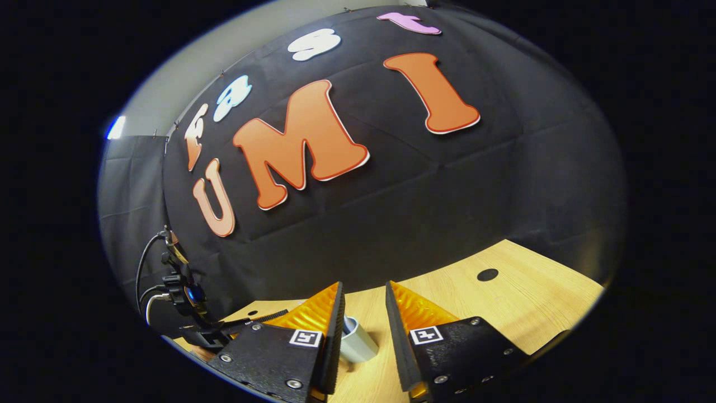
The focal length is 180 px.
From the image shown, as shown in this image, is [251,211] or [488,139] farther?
[251,211]

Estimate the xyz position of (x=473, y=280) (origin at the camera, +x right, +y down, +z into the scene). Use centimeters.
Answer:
(26.9, 19.9, 32.3)

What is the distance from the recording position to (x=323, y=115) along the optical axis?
40.4 cm

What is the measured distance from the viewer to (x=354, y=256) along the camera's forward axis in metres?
0.49

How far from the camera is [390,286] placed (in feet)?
0.43

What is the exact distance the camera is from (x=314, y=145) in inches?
16.80

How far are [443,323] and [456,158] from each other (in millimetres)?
411

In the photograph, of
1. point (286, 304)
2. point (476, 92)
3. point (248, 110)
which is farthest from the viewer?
point (286, 304)

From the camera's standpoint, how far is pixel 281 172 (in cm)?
46.0

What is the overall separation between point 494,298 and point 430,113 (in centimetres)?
48.4

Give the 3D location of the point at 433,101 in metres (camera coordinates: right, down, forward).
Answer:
(0.184, -0.294, 0.345)

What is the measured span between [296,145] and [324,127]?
0.303ft

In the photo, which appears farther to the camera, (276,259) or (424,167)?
(276,259)

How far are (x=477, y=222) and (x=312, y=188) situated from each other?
0.46m

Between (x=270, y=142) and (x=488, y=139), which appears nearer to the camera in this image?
(x=488, y=139)

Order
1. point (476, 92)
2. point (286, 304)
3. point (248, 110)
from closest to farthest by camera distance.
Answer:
point (476, 92), point (248, 110), point (286, 304)

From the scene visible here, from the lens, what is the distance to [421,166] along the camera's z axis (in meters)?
0.40

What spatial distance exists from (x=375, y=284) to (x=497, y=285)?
1.169 ft

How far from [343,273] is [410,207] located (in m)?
0.30

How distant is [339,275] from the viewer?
1.689 ft

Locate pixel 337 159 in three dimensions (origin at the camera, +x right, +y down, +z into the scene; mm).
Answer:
(-53, -131, 425)

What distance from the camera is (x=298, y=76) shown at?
1.279 ft

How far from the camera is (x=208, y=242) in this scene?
1.937 ft
